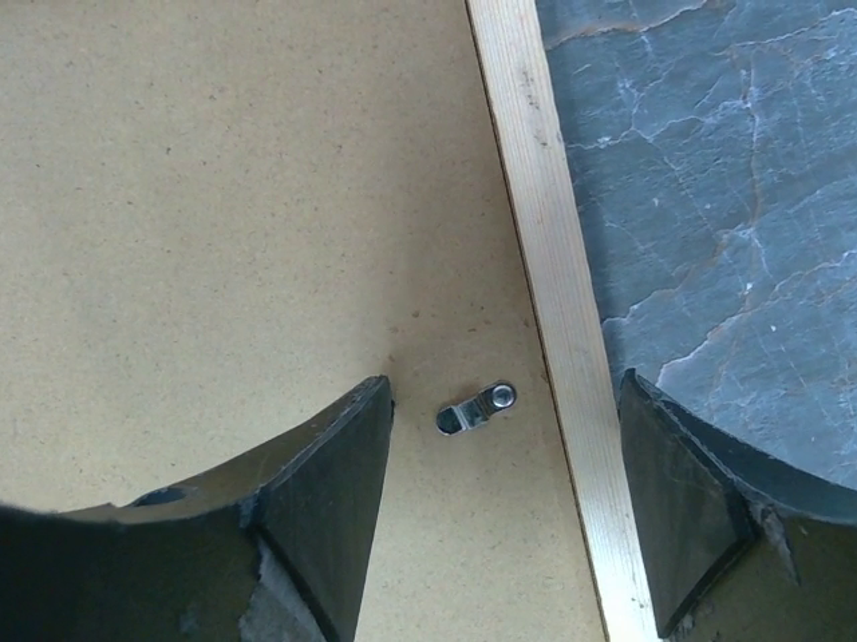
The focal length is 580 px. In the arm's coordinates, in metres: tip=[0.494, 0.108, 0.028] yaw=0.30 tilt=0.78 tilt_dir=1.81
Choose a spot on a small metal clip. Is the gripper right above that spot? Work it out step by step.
Small metal clip: at (461, 417)
Going straight down, the gripper lands at: (502, 374)
Gap right in the image ≈ -0.011 m
Gap up in the image ≈ -0.012 m
Image right, in the arm's axes = (cos(yaw), sin(yaw)) = (cos(0.30), sin(0.30)) = (0.955, 0.296)
Image up, in the arm's axes = (-sin(yaw), cos(yaw)) = (-0.296, 0.955)
Move = gap right × image right + gap up × image up = -0.011 × (0.955, 0.296) + (-0.012) × (-0.296, 0.955) = (-0.007, -0.015) m
Goal = tip + move = (0.494, 0.108) + (-0.007, -0.015) = (0.487, 0.093) m
Length of the move = √((-0.007)² + (-0.015)²) = 0.017 m
Lined up (within 0.02 m)? 0.017 < 0.02, so yes
